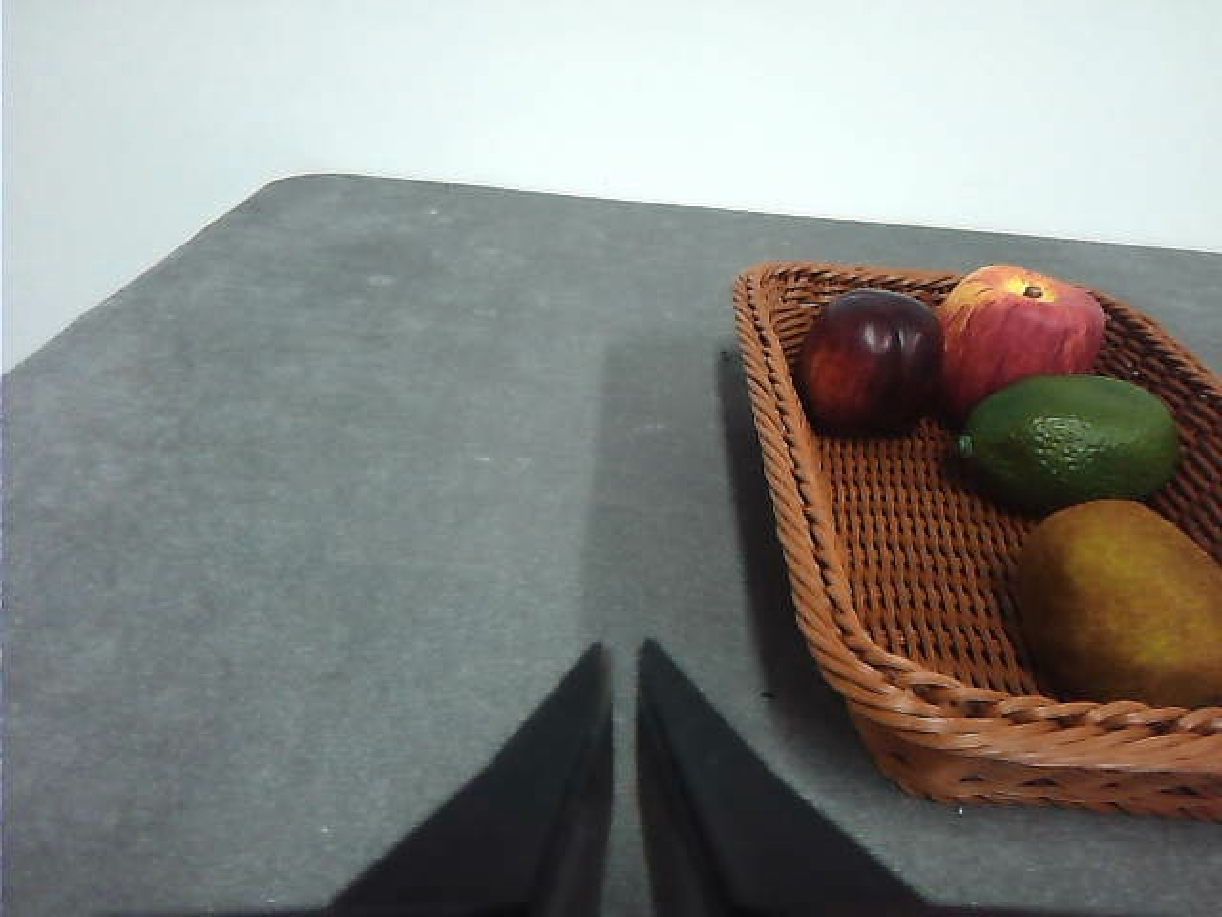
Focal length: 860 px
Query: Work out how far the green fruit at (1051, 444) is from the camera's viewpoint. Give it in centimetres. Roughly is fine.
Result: 33 cm
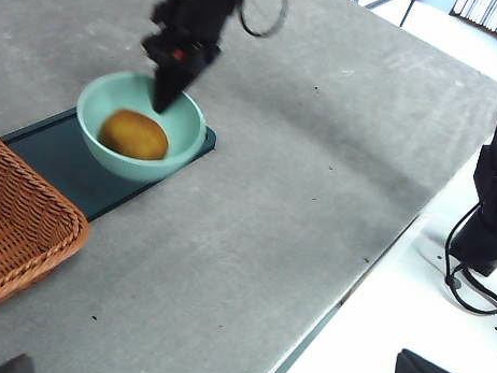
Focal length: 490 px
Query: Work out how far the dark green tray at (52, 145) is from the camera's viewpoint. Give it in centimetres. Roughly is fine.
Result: 60 cm
